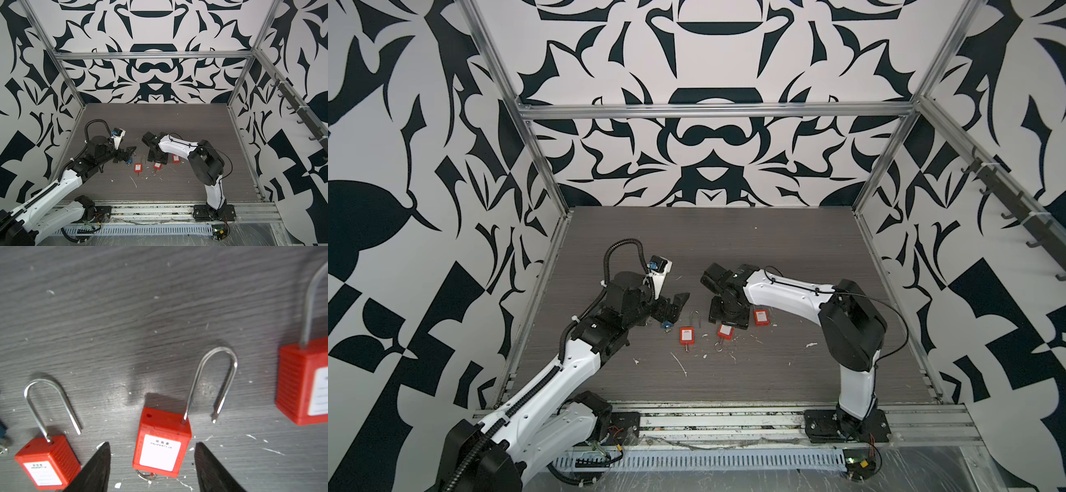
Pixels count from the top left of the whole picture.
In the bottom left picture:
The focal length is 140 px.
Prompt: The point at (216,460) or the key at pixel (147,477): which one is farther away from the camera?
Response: The key at pixel (147,477)

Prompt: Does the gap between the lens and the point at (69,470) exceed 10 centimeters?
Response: Yes

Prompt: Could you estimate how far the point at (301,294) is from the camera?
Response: Approx. 8.5 centimeters

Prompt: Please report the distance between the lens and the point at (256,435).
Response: Approx. 12.3 centimeters

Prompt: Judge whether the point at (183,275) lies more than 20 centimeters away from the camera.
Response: No

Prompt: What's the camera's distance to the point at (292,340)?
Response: Approx. 9.5 centimeters

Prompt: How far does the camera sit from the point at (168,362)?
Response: Approx. 10.1 centimeters

